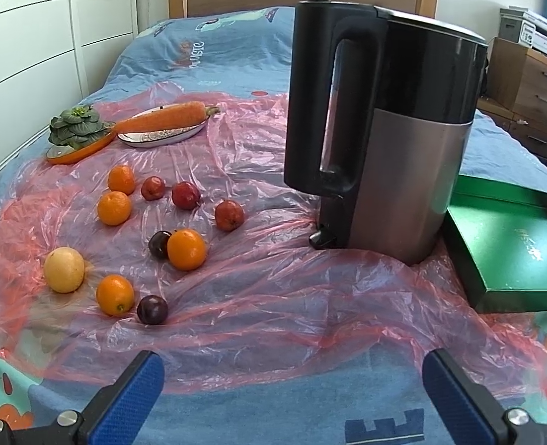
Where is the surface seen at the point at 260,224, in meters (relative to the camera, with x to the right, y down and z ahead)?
(-0.014, 0.002, 0.332)

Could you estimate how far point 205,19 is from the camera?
48.34 inches

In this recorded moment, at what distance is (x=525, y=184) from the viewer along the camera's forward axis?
422mm

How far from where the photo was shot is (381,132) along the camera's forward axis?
0.219 meters

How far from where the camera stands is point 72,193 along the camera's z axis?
394 mm

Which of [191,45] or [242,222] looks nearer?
[242,222]

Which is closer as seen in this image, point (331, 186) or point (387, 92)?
point (387, 92)

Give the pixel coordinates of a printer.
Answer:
(534, 30)

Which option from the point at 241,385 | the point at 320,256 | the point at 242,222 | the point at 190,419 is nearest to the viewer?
the point at 190,419

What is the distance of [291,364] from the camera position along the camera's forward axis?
0.208 m

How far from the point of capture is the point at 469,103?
0.638 feet

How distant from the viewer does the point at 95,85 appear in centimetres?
131.9

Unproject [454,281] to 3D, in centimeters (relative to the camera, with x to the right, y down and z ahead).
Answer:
(17.7, 5.3, 25.8)

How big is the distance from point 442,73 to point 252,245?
0.764 ft

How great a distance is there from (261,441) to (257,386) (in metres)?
0.042

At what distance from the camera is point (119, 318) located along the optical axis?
24.6 centimetres

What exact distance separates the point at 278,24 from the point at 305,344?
1.254m

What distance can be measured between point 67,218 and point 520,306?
21.57 inches
